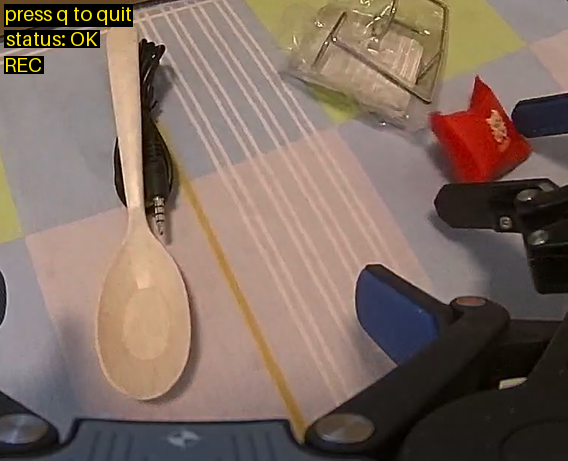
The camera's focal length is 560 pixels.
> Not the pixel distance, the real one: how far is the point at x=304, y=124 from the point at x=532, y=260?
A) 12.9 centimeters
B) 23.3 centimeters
A) 12.9 centimeters
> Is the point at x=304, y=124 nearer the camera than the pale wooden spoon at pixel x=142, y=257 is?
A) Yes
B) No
B) No
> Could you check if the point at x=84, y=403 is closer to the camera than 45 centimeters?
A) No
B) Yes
B) Yes
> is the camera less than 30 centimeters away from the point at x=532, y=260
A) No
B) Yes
B) Yes
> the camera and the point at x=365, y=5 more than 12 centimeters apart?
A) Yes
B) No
A) Yes
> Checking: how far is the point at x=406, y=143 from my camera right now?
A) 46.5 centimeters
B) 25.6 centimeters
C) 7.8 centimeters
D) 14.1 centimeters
B) 25.6 centimeters
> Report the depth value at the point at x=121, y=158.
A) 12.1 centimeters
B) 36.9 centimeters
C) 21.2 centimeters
C) 21.2 centimeters
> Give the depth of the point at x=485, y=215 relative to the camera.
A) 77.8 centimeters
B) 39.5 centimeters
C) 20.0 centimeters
C) 20.0 centimeters
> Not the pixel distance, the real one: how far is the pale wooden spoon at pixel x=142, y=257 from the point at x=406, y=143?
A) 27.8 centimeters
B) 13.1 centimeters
B) 13.1 centimeters
